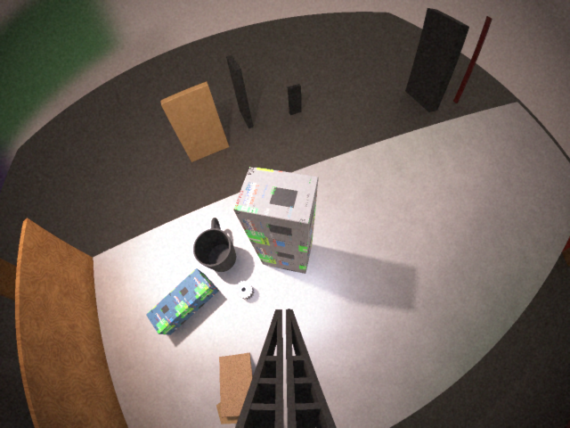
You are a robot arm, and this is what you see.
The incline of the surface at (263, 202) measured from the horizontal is 0°.
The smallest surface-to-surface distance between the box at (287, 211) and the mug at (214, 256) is 5.0 cm.
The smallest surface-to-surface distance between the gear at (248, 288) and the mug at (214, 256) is 3.8 cm.
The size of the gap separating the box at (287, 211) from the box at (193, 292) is 10.3 cm.
